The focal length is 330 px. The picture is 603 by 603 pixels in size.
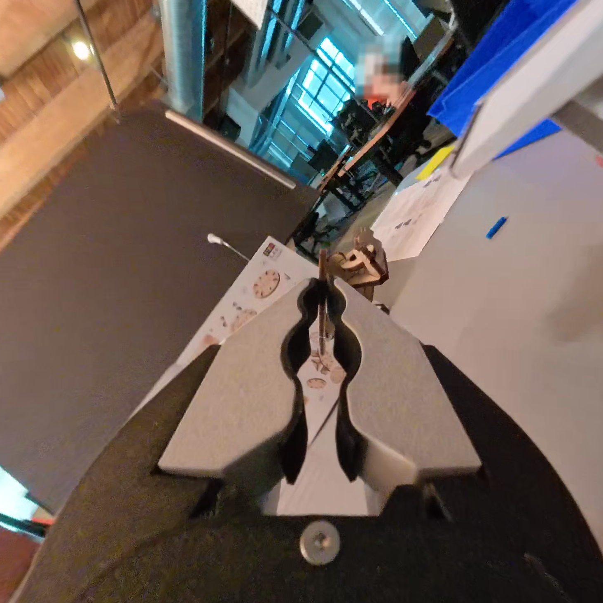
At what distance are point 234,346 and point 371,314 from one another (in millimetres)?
45

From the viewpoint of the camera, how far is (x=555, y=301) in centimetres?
20.5

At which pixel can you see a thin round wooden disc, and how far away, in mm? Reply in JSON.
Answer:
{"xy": [321, 263], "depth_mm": 149}

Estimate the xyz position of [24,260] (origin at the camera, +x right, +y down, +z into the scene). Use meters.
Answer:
(-0.336, -0.048, 0.438)

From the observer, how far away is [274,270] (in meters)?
0.40

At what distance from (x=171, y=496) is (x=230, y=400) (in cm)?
2.3

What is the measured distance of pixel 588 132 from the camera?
0.12 meters

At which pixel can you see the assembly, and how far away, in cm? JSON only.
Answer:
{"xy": [361, 263], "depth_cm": 14.7}

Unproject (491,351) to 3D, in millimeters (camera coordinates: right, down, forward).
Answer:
(135, 36, 223)

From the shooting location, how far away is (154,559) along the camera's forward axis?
48mm

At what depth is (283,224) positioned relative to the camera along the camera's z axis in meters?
0.43

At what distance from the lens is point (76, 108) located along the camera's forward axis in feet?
13.24

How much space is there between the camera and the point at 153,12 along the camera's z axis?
4302 millimetres

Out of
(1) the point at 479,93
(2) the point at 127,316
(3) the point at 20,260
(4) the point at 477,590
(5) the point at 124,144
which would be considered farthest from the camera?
(5) the point at 124,144

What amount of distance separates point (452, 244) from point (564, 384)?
9.13 inches

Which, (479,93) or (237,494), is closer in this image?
(237,494)

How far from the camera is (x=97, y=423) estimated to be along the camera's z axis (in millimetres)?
375

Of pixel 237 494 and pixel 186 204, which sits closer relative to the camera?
pixel 237 494

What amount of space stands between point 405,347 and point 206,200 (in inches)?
16.22
